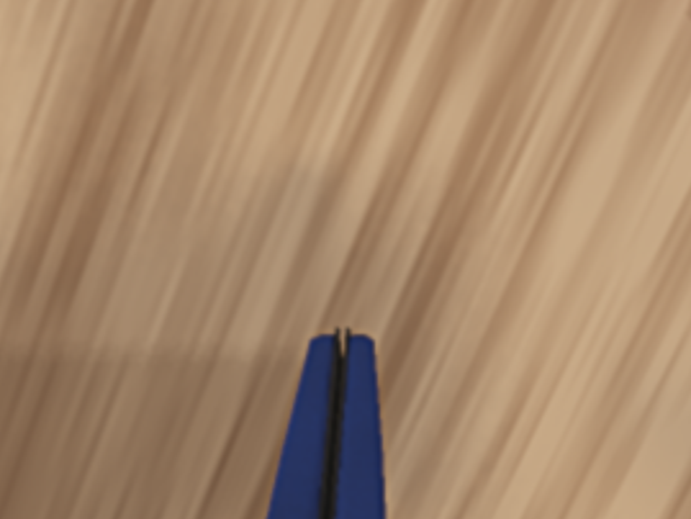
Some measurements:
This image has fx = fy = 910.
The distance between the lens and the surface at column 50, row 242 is 17.1 cm.
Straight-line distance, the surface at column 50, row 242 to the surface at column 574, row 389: 10.2 cm.
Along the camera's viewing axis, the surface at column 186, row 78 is 16.2 cm out.
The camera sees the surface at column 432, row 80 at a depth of 16.0 cm.
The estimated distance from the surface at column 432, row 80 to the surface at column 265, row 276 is 4.7 cm.
